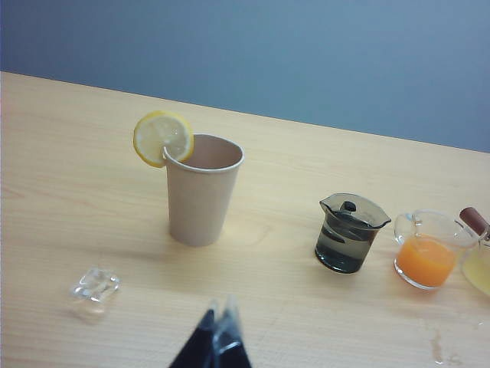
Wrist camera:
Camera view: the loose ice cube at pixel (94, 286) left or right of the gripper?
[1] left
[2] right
1
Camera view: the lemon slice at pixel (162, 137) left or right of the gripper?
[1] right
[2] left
2
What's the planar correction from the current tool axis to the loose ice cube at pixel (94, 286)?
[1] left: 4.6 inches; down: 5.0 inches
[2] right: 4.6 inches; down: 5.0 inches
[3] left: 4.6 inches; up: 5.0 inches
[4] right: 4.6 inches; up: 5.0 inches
1
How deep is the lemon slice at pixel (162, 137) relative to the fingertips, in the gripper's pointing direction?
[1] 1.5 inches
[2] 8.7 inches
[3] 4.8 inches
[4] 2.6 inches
2
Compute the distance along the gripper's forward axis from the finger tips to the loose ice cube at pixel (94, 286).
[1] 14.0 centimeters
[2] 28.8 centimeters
1
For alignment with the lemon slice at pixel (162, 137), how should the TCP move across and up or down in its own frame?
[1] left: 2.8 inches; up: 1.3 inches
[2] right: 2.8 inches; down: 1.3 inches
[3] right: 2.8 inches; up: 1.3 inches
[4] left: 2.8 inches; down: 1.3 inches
4
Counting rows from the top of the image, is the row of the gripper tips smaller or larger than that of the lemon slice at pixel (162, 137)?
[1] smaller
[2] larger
2
